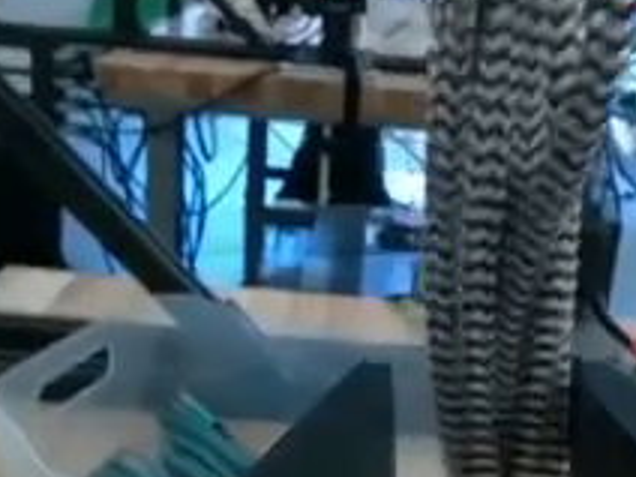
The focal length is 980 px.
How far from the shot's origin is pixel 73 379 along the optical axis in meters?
0.525

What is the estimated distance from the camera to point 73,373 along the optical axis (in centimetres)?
52.6

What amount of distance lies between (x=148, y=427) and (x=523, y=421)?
1.451 feet

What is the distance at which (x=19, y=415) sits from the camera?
1.431ft

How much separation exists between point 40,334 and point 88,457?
0.128 m

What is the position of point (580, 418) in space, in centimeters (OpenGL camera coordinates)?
(2.7, -1.8, -9.7)

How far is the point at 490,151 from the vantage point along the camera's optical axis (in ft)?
0.317

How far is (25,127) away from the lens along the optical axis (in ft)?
1.717

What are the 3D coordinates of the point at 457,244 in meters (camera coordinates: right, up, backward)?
(0.015, -0.001, -0.102)

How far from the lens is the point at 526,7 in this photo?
9.0cm

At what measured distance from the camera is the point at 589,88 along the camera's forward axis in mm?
90

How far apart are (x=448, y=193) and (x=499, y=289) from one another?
0.011m

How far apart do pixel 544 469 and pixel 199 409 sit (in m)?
0.425

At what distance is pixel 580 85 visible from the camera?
3.55 inches

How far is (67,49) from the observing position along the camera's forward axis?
1.663m

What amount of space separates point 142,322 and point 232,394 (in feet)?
0.227

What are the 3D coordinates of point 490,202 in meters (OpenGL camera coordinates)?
(0.018, 0.004, -0.098)
